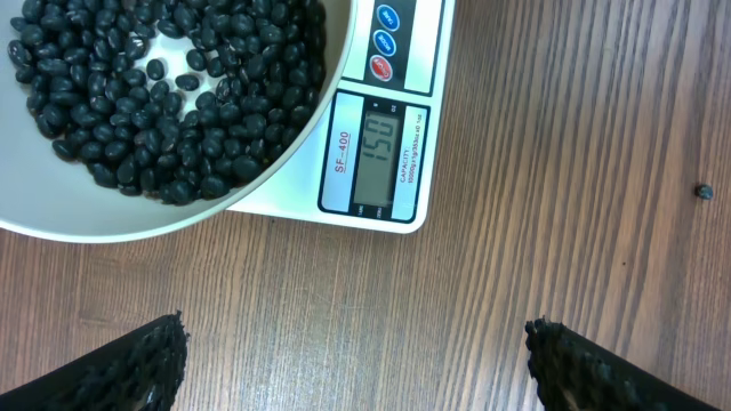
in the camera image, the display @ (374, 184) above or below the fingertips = above
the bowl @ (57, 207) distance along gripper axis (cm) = 5.1
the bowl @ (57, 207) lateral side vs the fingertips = left
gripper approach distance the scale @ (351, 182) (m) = 0.117
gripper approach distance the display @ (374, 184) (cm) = 11.8
